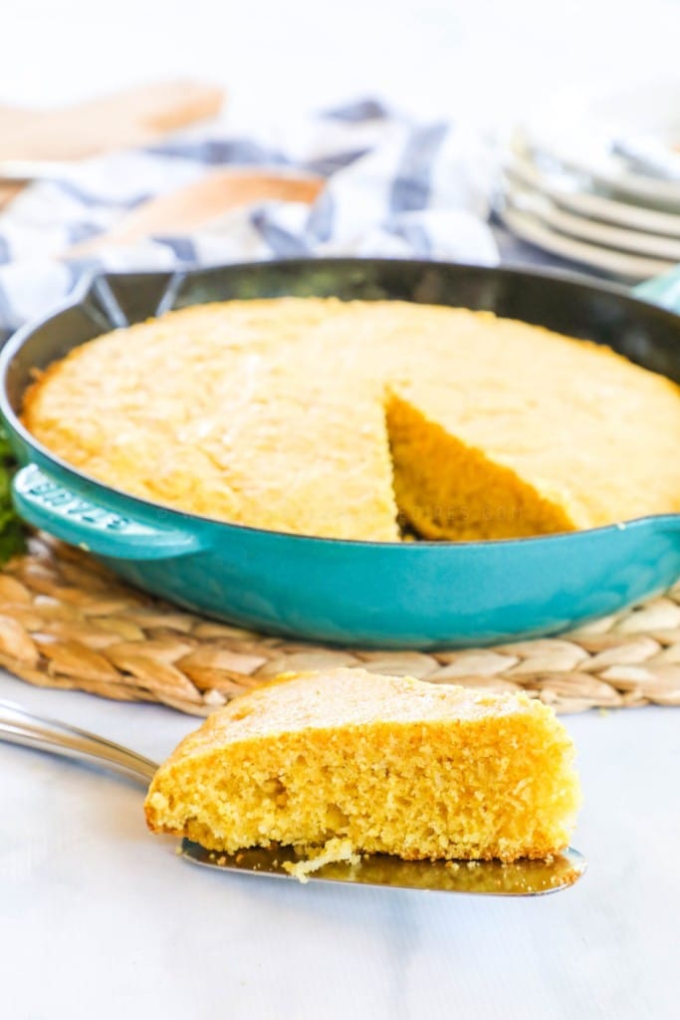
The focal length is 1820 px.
Q: Checking: how far is the serving spatula blade from my camera right now? (in cm)
A: About 52.3 cm
Q: Need the camera-distance difference: the wooden spoon @ (201, 205) minus the golden cornbread crust @ (374, 770). (in cm)
A: About 44.2 cm
Q: What distance separates pixel (116, 202) from the camera? (in cm)
A: About 97.4 cm
